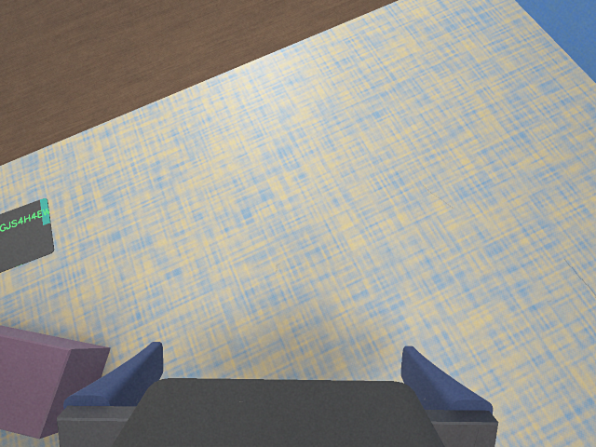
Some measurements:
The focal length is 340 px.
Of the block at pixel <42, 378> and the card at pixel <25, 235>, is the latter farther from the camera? yes
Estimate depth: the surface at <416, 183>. 28.0cm
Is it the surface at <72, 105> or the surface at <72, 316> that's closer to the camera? the surface at <72, 316>
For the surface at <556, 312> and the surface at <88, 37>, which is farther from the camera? the surface at <88, 37>
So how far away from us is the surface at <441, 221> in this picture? 26.9cm
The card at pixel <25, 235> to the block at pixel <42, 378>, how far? 14.0cm
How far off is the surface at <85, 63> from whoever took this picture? 120.8cm
